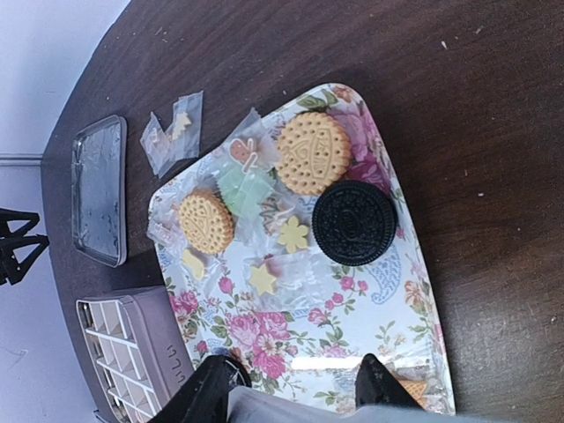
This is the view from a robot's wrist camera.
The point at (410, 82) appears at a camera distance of 147 millimeters.
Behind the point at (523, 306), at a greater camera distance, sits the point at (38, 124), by 405 millimeters.
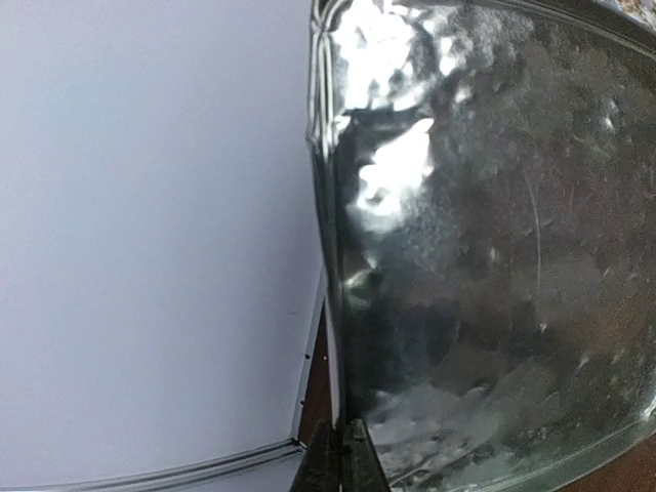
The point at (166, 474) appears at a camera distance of 473 millimeters.
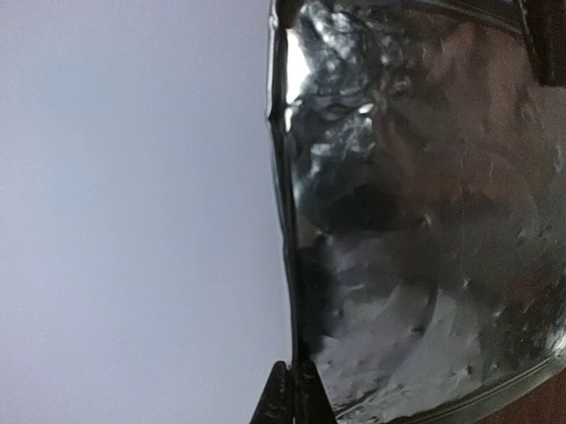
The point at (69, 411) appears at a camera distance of 260 millimeters.
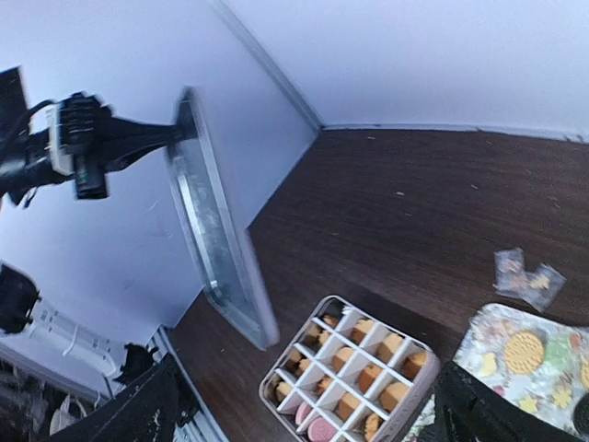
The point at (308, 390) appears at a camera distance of 375 millimeters.
